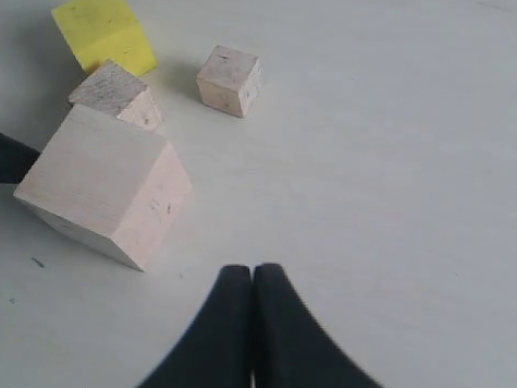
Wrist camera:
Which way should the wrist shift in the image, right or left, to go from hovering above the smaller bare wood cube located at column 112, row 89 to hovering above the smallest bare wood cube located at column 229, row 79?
Right.
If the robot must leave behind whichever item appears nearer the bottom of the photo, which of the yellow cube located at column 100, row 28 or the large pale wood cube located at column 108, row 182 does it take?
The yellow cube.
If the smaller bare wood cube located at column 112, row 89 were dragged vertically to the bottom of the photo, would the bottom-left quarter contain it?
Yes.
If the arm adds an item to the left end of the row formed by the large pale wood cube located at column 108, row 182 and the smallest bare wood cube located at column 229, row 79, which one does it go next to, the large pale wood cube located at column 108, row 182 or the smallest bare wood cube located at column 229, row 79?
The large pale wood cube.
